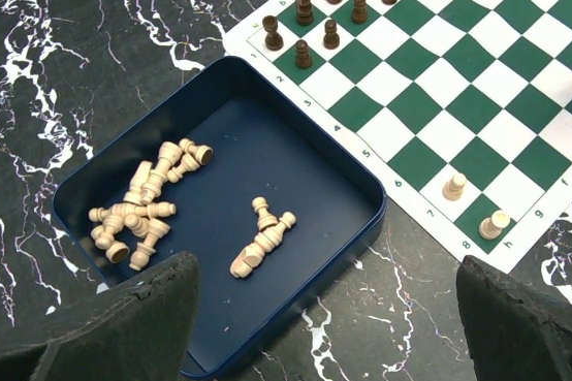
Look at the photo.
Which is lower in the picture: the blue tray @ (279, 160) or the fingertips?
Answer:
the fingertips
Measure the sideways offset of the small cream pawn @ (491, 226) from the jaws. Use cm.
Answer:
right by 12.0
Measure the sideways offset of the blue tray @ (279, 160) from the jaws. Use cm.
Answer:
left by 4.4
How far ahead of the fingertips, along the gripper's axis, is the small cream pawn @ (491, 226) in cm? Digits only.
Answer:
12.1
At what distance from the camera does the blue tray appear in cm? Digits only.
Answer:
38.2
